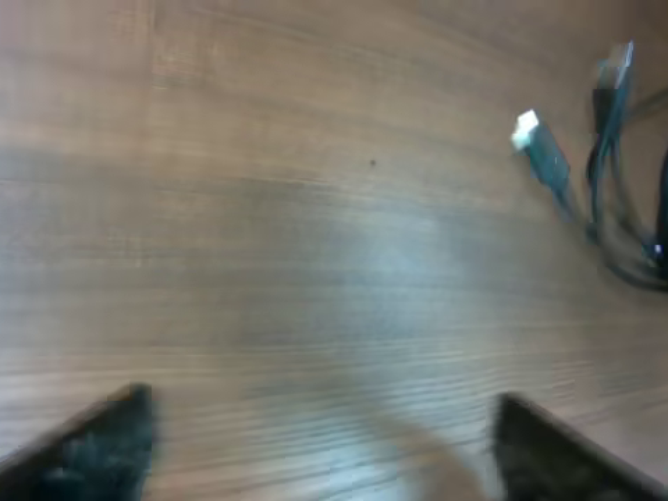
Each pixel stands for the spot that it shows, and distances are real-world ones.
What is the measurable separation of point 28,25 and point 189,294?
0.601 feet

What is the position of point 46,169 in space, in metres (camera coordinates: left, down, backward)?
(0.169, -0.048, -0.262)

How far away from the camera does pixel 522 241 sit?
1.564ft

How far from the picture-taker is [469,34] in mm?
411

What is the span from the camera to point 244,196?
0.323 meters

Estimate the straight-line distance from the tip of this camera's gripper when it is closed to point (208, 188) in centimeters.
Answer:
24.3

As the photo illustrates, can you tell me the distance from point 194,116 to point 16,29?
10.4 centimetres

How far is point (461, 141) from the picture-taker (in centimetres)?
42.0

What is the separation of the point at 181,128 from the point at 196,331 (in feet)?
0.456

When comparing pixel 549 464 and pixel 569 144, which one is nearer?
pixel 549 464

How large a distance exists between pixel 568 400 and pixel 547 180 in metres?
0.272

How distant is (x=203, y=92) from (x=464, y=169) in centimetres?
24.4

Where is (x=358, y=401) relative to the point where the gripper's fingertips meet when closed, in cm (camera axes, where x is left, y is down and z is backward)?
(-2.3, 9.8, -29.8)

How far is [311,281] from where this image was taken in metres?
0.356

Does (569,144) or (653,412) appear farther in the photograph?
(653,412)

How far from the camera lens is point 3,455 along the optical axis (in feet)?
0.873

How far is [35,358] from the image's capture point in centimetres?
26.9

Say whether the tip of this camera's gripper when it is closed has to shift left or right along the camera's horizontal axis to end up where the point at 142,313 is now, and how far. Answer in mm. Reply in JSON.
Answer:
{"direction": "left", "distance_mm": 125}

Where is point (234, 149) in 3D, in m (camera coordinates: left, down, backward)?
(0.070, -0.071, -0.316)

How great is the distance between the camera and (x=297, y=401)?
36.2 cm

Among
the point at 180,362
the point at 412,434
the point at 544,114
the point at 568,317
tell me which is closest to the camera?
the point at 180,362

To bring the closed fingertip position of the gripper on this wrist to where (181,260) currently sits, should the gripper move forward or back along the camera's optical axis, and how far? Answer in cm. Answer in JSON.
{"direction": "forward", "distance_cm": 21.0}

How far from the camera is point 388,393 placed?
1.341 ft

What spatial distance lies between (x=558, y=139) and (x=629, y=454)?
474 mm

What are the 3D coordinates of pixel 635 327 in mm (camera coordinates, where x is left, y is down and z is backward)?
(-409, 105, -610)

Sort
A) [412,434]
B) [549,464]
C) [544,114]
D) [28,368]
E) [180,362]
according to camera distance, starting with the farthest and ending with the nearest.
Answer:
[544,114]
[412,434]
[180,362]
[28,368]
[549,464]
